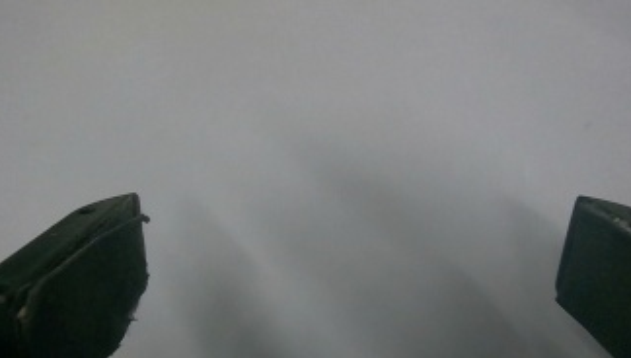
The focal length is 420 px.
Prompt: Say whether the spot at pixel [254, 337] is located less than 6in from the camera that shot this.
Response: yes

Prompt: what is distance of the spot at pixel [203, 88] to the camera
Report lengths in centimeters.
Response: 17.0cm, roughly.

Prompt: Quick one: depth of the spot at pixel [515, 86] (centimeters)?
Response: Around 15.4cm.

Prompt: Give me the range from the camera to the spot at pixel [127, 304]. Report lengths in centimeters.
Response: The camera is 7.9cm from the spot at pixel [127, 304].

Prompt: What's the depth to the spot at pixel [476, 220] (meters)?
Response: Maybe 0.128m.

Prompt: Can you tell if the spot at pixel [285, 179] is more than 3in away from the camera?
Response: yes

